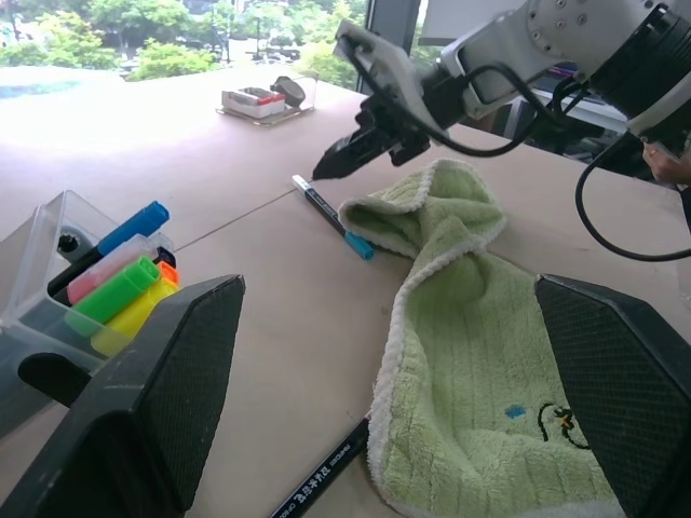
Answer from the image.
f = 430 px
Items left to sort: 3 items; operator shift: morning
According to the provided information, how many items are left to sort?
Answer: There are 3 items left to sort.
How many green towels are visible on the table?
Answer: There is one green towel visible on the table.
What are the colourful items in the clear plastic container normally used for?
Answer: Writing, drawing or marking
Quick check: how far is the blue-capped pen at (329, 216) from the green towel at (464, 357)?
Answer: The distance of the blue-capped pen at (329, 216) from the green towel at (464, 357) is about 18.2 cm.
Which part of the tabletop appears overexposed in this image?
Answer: The far left part of the tabletop, near the window, appears overexposed.
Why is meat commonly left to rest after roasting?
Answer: Resting allows the juices to redistribute, so that less liquid is lost when the meat is carved.
